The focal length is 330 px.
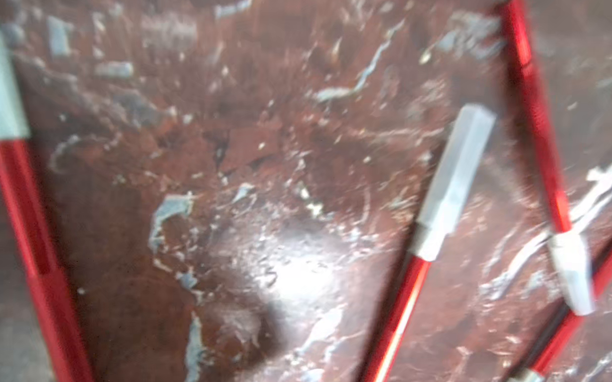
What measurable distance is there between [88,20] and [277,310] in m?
0.087

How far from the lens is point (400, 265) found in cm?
12.4

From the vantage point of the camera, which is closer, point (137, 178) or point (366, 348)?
point (137, 178)

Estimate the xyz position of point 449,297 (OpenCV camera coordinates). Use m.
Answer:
(0.060, 0.042, 0.138)

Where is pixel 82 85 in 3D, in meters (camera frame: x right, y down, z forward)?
(-0.051, -0.022, 0.077)

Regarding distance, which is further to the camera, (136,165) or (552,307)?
(552,307)

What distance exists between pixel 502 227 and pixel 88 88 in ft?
0.507

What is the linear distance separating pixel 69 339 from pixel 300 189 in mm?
71

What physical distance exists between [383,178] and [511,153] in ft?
0.204

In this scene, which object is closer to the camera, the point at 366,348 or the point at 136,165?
the point at 136,165

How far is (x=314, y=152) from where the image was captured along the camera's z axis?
0.103 m

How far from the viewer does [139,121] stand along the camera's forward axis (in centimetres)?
8.3

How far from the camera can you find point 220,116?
9.1 centimetres

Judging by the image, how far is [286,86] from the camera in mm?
97

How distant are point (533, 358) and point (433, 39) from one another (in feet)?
0.517

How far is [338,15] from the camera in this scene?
3.95 inches

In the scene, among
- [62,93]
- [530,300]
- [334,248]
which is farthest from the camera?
[530,300]

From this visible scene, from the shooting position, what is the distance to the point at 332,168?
10.7 centimetres

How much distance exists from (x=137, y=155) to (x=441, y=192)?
0.099 m

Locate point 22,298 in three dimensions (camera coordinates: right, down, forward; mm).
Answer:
(-69, 24, 77)

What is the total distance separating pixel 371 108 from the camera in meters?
0.109

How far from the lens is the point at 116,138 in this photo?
0.081 meters

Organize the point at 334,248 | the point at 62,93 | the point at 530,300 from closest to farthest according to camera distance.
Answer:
1. the point at 62,93
2. the point at 334,248
3. the point at 530,300
